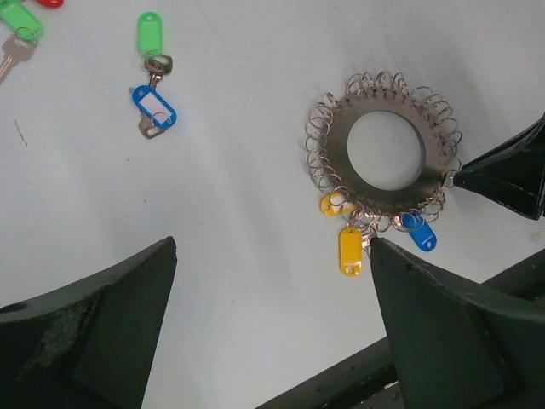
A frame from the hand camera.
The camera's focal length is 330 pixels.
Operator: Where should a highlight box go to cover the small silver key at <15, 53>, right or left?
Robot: left
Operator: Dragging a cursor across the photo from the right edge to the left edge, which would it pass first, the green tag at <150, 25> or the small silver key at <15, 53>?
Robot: the green tag
